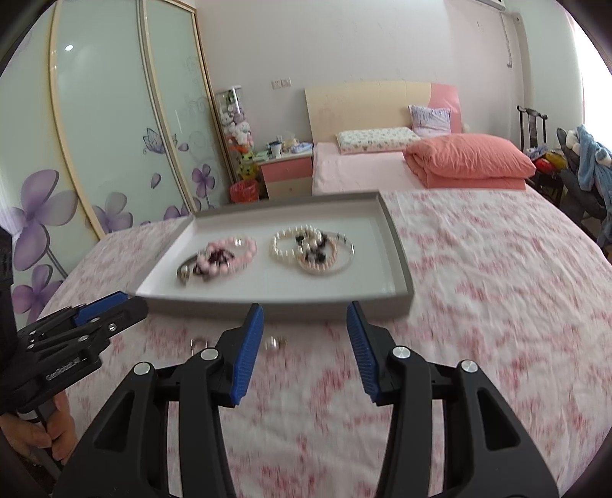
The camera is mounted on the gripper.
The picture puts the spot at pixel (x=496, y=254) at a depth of 229 mm.
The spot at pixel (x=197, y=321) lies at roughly 230 mm from the camera.
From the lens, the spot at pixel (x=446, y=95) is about 1587 mm away.
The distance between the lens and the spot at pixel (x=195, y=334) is 217 mm.
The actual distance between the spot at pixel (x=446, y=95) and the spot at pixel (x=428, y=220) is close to 2221 mm.
